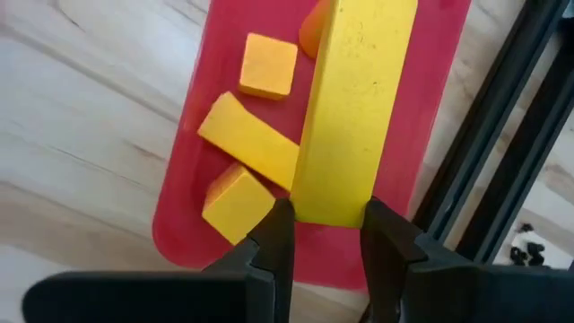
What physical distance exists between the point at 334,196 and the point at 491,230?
217mm

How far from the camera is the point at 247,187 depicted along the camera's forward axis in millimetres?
141

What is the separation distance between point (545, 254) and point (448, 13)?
0.871 ft

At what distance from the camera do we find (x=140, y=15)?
0.175m

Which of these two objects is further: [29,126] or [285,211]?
[29,126]

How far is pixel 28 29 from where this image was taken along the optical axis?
0.162m

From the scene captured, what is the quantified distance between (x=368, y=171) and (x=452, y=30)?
120 mm

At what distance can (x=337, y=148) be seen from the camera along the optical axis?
0.093 m

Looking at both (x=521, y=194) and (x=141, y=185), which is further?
(x=521, y=194)

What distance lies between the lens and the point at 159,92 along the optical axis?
7.18 inches

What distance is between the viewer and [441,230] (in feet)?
0.748

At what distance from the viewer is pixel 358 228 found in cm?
8.7

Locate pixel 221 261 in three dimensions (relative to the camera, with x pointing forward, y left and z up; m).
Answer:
(0.064, 0.016, -0.022)

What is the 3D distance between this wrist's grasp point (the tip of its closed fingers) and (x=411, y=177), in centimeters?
8.1

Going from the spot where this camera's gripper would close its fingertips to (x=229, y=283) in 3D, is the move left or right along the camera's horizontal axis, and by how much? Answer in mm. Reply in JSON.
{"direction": "left", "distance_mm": 18}

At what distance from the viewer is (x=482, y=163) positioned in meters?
0.227

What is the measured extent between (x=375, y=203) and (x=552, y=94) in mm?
256

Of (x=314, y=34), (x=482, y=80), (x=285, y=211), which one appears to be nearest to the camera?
(x=285, y=211)

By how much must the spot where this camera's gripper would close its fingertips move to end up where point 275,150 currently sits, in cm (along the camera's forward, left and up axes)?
(5.1, 1.9, 2.5)

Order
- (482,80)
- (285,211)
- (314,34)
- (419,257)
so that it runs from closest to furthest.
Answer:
(419,257), (285,211), (314,34), (482,80)

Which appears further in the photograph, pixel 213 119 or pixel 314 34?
pixel 314 34

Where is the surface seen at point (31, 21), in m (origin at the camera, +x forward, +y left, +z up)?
(0.162, 0.146, 0.079)

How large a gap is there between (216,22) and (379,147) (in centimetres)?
14.6

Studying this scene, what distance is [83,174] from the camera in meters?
0.177

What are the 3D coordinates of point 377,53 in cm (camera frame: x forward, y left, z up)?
(8.8, -2.6, 3.3)

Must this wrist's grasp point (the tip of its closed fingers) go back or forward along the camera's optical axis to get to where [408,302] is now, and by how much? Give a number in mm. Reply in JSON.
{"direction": "back", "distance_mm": 50}

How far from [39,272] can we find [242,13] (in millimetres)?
205
